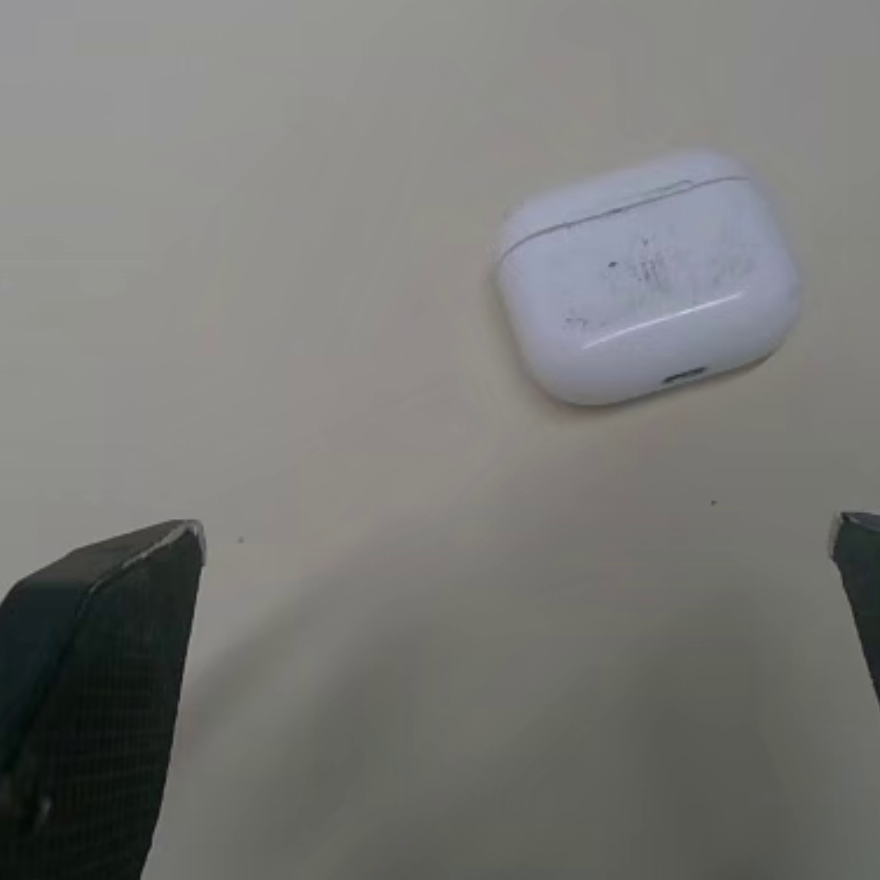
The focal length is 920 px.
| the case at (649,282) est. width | 0.048 m |
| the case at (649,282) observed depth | 0.149 m |
